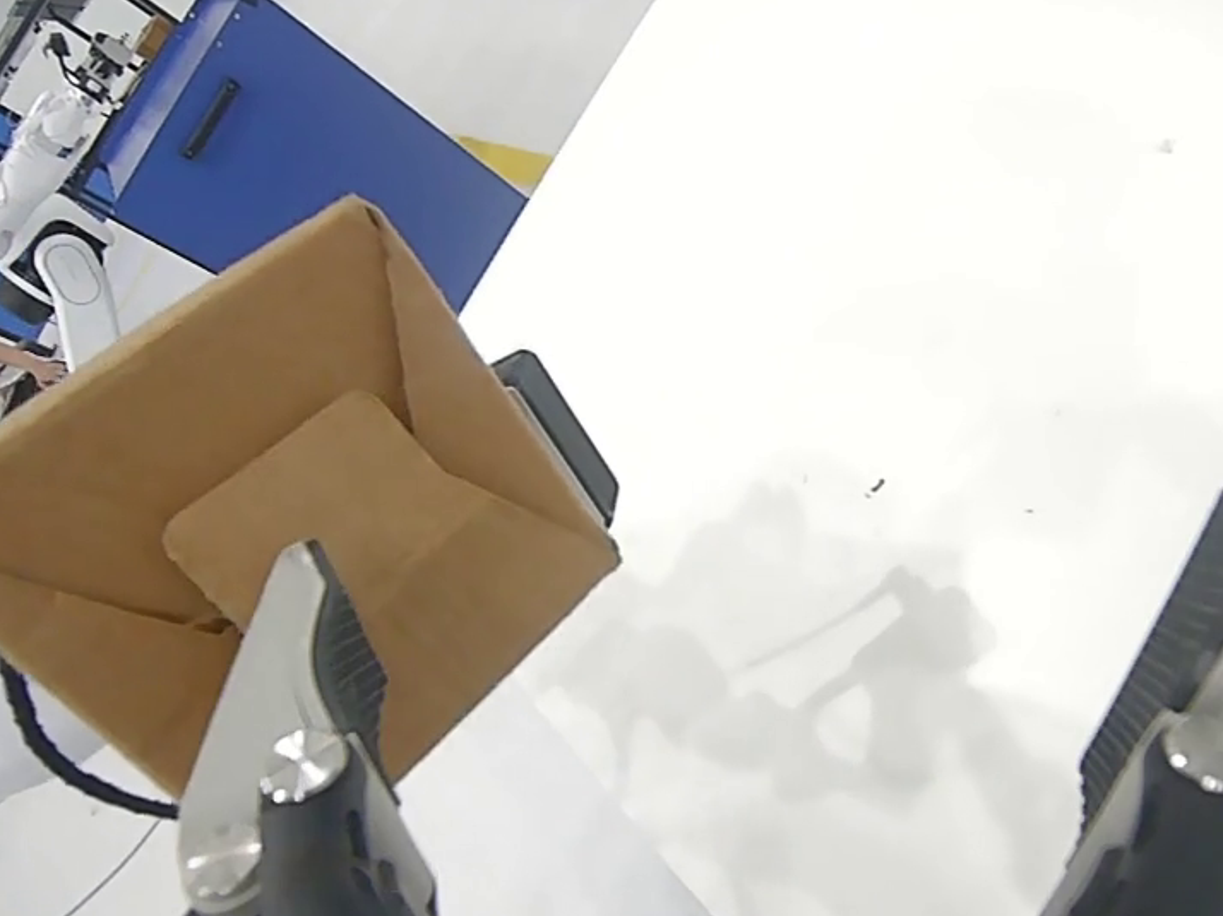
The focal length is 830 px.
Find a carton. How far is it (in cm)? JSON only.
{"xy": [107, 502], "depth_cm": 12.1}
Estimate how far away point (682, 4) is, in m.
0.705
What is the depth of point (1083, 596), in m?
0.331
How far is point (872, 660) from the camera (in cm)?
37.4
